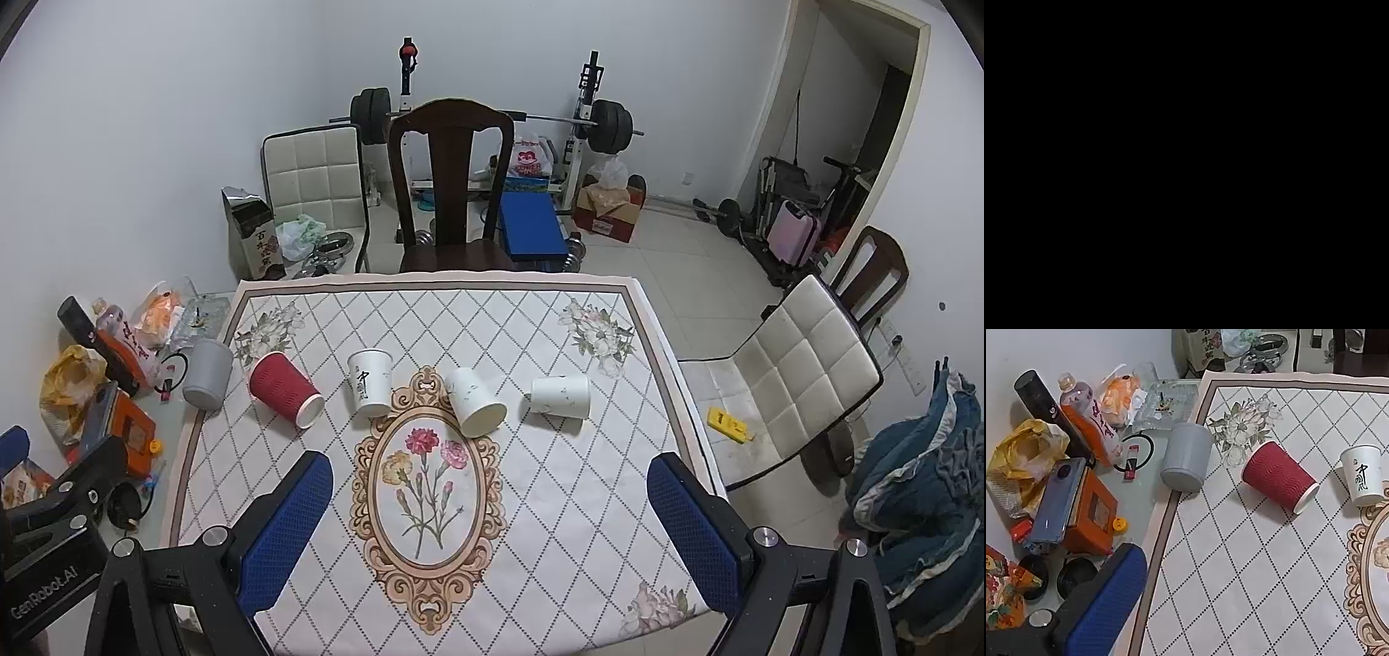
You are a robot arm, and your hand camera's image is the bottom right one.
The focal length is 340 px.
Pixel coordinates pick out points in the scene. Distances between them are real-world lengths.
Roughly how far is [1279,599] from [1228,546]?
0.399ft

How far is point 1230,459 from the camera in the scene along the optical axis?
0.65 metres

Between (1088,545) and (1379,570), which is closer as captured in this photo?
(1379,570)

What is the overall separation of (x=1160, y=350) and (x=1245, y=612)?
0.91 metres

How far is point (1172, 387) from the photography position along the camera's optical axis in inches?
30.78

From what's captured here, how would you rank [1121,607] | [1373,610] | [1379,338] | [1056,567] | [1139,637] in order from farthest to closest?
[1379,338], [1056,567], [1139,637], [1373,610], [1121,607]

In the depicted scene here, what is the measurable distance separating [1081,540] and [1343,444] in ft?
1.64

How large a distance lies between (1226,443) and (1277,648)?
1.290ft

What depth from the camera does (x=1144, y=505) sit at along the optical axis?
25.71 inches

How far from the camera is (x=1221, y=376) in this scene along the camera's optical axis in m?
0.78

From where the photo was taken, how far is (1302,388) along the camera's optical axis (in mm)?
690

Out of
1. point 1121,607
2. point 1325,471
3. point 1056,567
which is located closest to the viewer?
point 1121,607

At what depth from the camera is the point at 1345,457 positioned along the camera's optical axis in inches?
20.33

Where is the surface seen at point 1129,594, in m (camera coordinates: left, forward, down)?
(0.022, 0.117, 0.036)

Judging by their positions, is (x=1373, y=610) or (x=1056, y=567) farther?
(x=1056, y=567)

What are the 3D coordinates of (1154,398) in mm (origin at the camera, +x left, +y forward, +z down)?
(82, 777, -214)

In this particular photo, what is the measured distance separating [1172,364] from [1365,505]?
2.993 ft

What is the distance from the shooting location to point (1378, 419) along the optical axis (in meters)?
0.59

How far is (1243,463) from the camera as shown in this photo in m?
0.63

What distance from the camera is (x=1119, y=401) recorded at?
76.3 centimetres

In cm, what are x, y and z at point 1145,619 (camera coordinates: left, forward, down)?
(7.6, 53.3, 20.5)

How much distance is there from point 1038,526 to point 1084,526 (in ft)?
0.27
